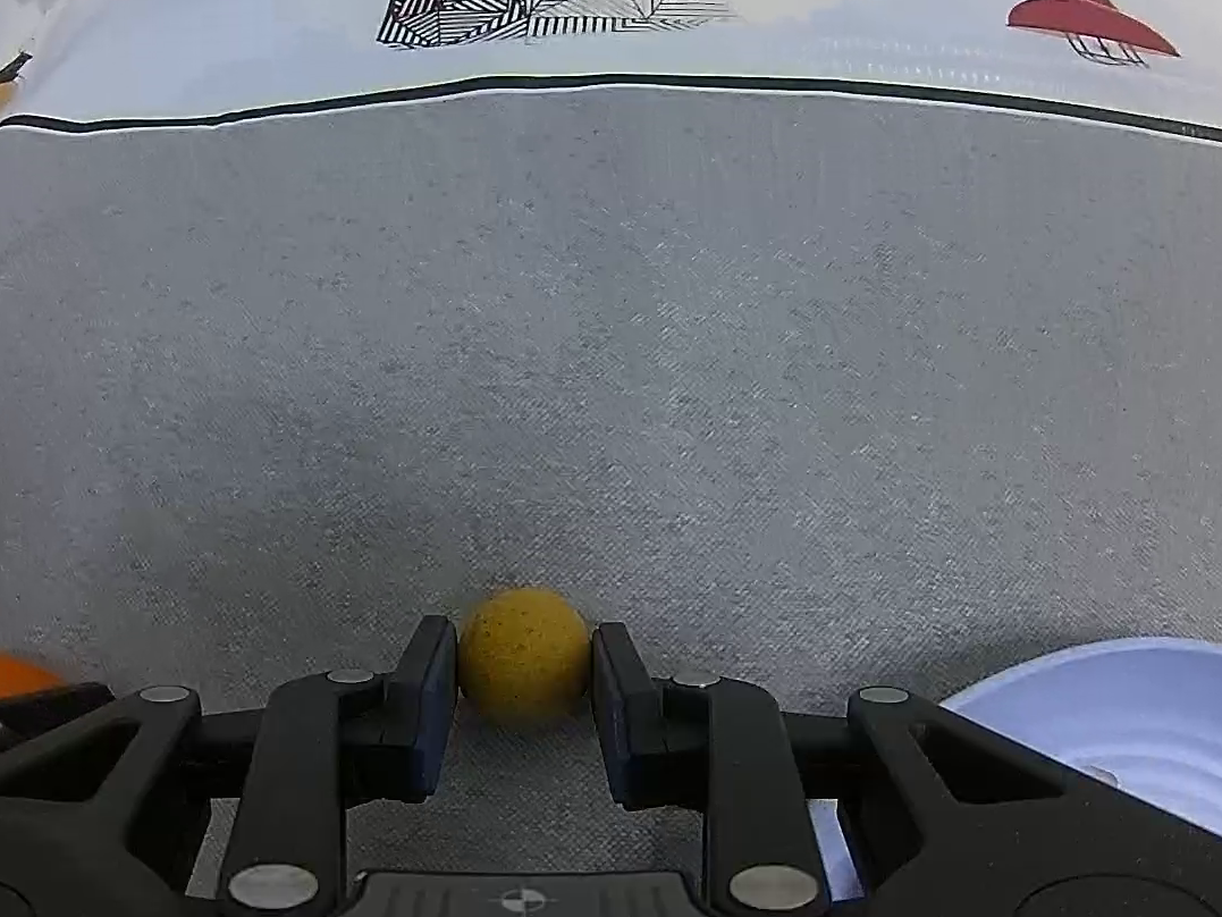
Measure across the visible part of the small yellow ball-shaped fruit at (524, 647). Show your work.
Real span ≈ 2.4 cm
Edge pixels: (524, 587), (524, 728)
Apparent span = 728 - 587 = 141 px
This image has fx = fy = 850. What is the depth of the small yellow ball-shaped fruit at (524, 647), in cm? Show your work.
Depth = focal length × real span / apparent span = 850 × 2.4 / 141 = 14.5 cm
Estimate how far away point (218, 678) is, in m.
0.176
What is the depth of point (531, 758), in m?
0.163
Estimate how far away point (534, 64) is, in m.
0.260
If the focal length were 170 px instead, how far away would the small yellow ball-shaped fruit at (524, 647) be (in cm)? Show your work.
Depth = focal length × real span / apparent span = 170 × 2.4 / 141 = 2.9 cm
